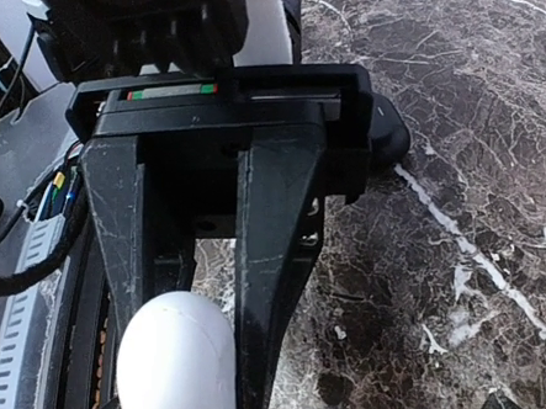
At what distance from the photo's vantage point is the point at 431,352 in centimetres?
17.6

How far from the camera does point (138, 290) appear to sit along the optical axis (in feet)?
0.344

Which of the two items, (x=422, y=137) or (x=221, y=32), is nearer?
(x=221, y=32)

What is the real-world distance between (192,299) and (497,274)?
16.1 cm

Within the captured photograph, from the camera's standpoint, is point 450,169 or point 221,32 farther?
point 450,169

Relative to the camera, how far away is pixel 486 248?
200mm

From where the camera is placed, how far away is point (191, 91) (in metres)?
0.124

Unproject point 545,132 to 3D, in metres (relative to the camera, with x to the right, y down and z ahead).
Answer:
(0.176, -0.048, 0.233)

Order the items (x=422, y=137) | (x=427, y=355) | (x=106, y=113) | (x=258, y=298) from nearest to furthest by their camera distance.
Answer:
(x=258, y=298) → (x=106, y=113) → (x=427, y=355) → (x=422, y=137)

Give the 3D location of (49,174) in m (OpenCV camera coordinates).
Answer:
(-0.239, -0.033, 0.410)

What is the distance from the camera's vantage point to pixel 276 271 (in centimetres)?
10.3

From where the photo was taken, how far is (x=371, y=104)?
0.124 metres

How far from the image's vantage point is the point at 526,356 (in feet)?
0.515

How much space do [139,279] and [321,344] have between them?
121 mm

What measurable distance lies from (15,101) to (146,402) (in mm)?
713

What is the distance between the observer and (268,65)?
0.127 m

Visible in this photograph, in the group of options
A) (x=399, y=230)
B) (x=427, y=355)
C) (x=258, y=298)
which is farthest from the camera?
(x=399, y=230)

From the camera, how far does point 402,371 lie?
176 mm

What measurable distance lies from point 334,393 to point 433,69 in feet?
0.846

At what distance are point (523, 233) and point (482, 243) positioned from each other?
2.4cm

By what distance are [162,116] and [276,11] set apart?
45 mm

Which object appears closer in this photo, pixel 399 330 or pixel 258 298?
pixel 258 298

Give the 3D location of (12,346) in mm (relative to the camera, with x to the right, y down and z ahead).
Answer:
(-198, 105, 266)
